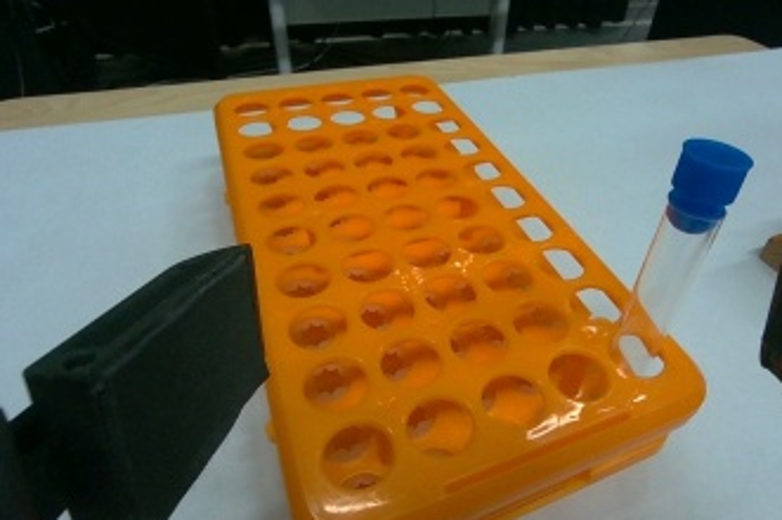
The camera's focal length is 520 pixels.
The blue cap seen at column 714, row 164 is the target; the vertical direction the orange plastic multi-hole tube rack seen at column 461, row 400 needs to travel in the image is up.
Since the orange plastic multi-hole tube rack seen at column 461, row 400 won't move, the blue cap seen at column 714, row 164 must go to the left in the image to meet it.
